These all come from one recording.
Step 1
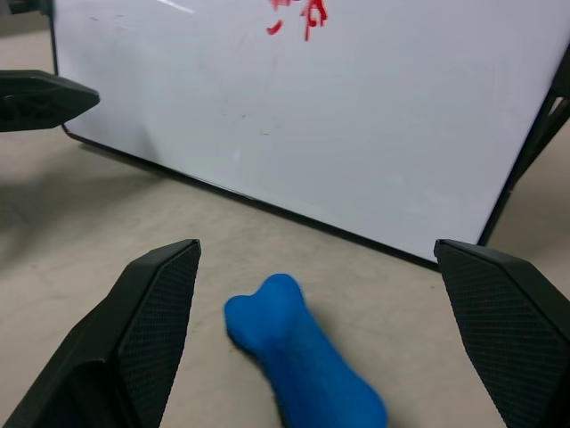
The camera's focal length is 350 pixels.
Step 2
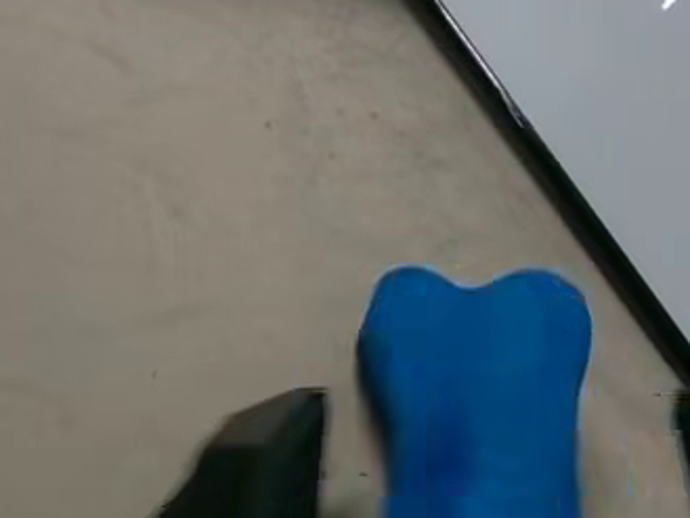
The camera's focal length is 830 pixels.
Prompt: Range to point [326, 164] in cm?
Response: 16.8

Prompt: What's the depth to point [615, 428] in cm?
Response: 14.6

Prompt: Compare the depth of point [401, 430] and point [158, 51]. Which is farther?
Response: point [158, 51]

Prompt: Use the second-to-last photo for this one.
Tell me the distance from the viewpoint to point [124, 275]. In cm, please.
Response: 7.4

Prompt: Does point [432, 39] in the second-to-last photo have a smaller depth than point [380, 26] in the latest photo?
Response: Yes

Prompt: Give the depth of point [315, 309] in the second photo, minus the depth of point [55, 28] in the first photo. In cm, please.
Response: -9.6

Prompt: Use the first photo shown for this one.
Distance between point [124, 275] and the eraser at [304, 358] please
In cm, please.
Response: 8.4

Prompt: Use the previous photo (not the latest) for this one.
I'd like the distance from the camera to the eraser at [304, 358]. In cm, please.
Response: 13.3

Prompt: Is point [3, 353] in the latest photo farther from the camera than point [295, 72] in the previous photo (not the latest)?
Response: No

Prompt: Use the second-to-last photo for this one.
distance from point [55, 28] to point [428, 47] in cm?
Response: 24.6

